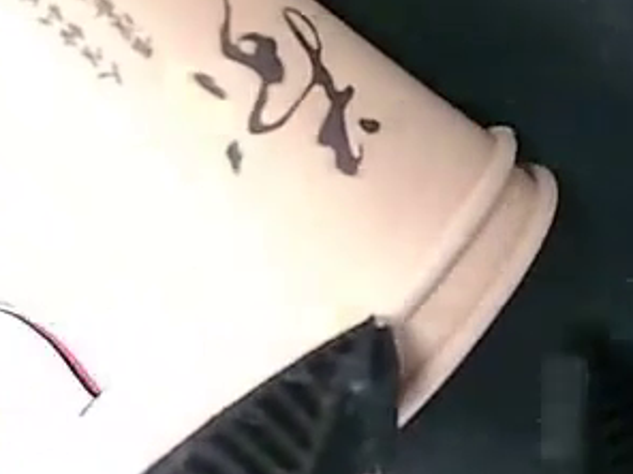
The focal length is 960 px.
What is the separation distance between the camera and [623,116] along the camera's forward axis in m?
0.16

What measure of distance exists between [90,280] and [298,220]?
35 mm

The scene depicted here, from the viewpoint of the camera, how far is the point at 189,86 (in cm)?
13.8

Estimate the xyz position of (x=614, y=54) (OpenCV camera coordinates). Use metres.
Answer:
(0.048, -0.030, 0.153)

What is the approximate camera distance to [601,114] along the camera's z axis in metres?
0.16

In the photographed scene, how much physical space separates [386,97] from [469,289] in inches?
1.24

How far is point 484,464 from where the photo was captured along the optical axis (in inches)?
9.01

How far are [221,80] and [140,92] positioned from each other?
1.2 cm

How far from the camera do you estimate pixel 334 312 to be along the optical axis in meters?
0.13

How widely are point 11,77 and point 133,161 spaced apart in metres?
0.02

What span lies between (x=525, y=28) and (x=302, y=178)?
0.156 feet

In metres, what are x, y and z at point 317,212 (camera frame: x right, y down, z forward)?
(0.000, -0.003, 0.137)

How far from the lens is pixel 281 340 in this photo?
135mm

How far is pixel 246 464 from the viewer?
10.7 cm

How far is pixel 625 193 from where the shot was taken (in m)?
0.17

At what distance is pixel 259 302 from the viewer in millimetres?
137

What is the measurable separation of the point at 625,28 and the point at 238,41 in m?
0.06

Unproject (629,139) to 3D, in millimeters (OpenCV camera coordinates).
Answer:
(54, -17, 161)
